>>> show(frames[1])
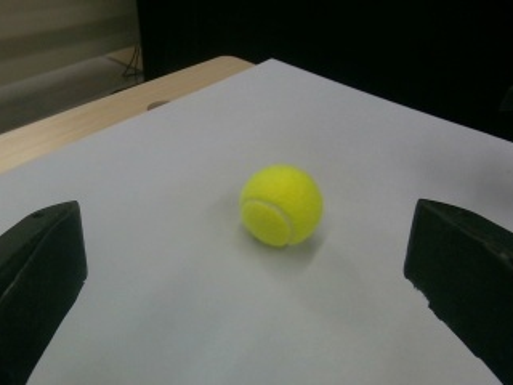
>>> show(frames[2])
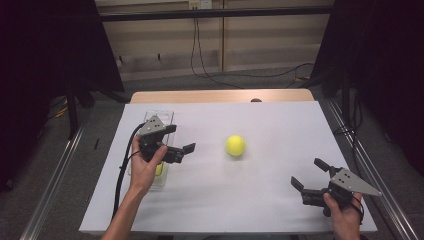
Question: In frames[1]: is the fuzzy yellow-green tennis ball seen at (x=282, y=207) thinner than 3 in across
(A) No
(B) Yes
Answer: (B)

